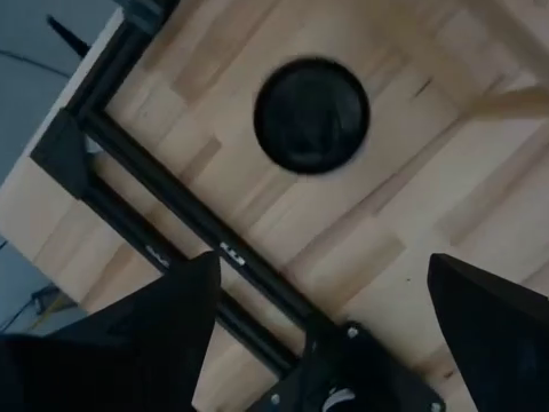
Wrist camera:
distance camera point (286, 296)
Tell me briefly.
Point (286, 296) has a depth from the camera of 335 millimeters.
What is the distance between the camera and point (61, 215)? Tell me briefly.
The depth at point (61, 215) is 380 millimeters.
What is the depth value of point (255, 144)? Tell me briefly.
The distance between the lens and point (255, 144) is 327 millimeters.
